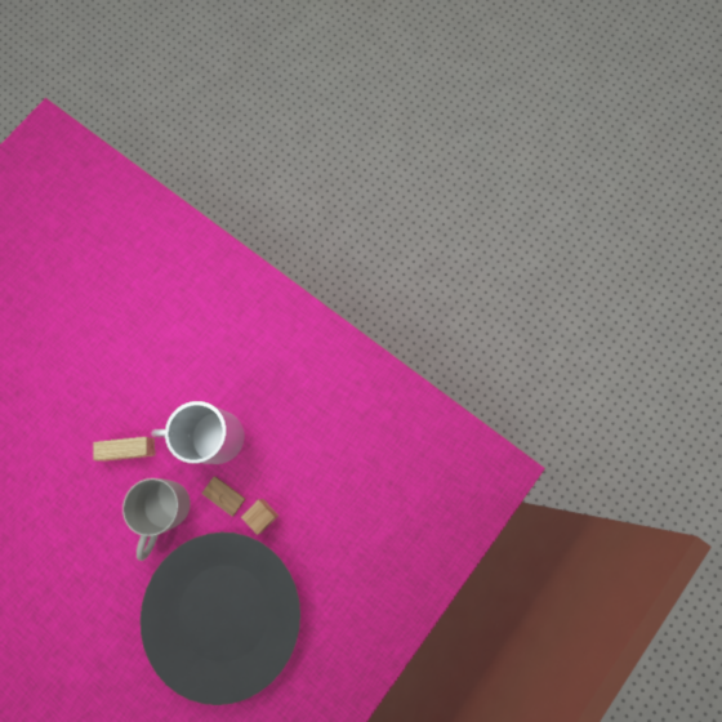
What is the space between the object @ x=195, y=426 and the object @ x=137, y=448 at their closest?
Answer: 0.03 m
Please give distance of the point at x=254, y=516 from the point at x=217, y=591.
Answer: 0.13 m
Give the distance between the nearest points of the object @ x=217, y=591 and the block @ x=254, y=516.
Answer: 0.01 m
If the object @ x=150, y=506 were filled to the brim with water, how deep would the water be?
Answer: 0.06 m
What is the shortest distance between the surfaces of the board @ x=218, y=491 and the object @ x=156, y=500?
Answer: 0.02 m
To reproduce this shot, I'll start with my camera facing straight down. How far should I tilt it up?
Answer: 12 degrees
